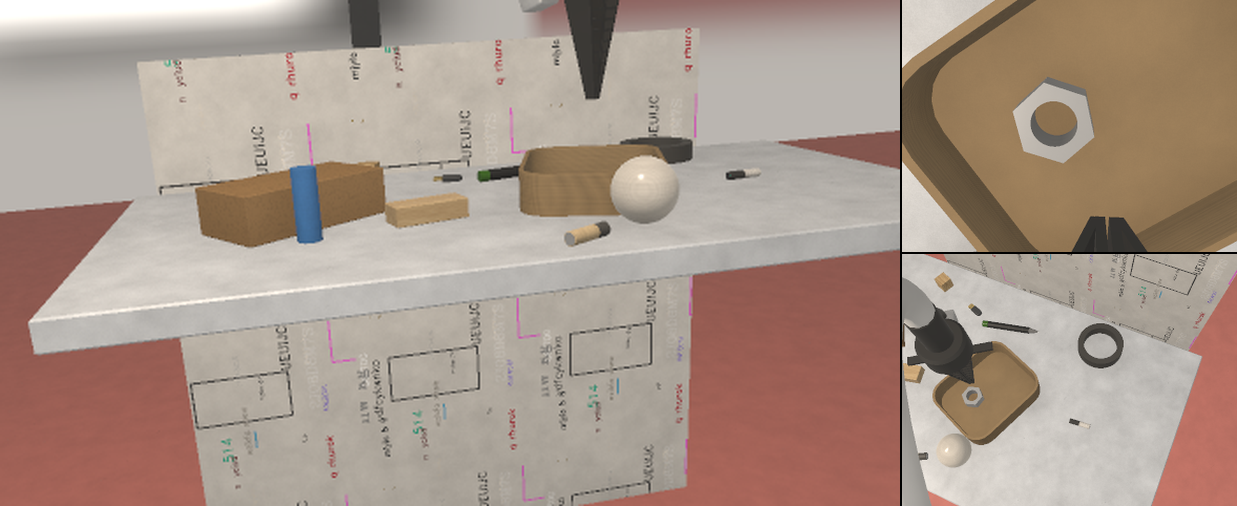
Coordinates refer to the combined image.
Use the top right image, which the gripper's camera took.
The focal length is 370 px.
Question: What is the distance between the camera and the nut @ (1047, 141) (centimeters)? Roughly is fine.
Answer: 21

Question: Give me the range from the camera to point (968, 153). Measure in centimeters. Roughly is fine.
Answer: 22

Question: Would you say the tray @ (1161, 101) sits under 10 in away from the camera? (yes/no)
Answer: Yes.

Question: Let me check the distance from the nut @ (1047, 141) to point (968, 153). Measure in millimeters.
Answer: 51

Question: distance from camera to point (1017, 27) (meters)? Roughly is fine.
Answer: 0.20

